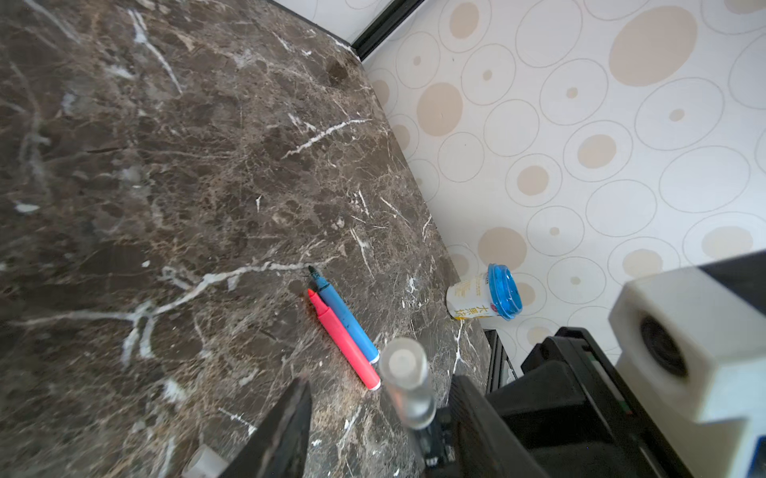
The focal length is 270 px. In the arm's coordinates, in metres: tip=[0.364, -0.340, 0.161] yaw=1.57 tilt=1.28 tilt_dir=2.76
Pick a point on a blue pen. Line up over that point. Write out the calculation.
Blue pen: pixel (328, 294)
Going straight down, the gripper lands at: (379, 390)
Error right in the image ≈ 0.078 m (measured parallel to the ground, though from here the point appears left of the landing spot)
Error up in the image ≈ 0.103 m
Image right, in the arm's axes = (cos(yaw), sin(yaw)) = (cos(1.57), sin(1.57)) = (0.001, 1.000)
Image up, in the arm's axes = (-sin(yaw), cos(yaw)) = (-1.000, 0.001)
Move = error right × image right + error up × image up = 0.078 × (0.001, 1.000) + 0.103 × (-1.000, 0.001) = (-0.103, 0.078) m
New position = tip + move = (0.364, -0.340) + (-0.103, 0.078) = (0.261, -0.262) m
Distance to move = √((-0.103)² + 0.078²) = 0.129 m
Lined up already (within 0.02 m)? 0.129 ≥ 0.02, so no
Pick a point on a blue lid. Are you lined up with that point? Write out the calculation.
Blue lid: pixel (506, 299)
Going straight down, the gripper lands at: (379, 390)
Error right in the image ≈ 0.372 m
Error up in the image ≈ 0.169 m
Image right, in the arm's axes = (cos(yaw), sin(yaw)) = (cos(1.57), sin(1.57)) = (0.001, 1.000)
Image up, in the arm's axes = (-sin(yaw), cos(yaw)) = (-1.000, 0.001)
Move = error right × image right + error up × image up = 0.372 × (0.001, 1.000) + 0.169 × (-1.000, 0.001) = (-0.169, 0.372) m
New position = tip + move = (0.364, -0.340) + (-0.169, 0.372) = (0.195, 0.032) m
Distance to move = √((-0.169)² + 0.372²) = 0.409 m
Lined up (within 0.02 m)? 0.409 ≥ 0.02, so no
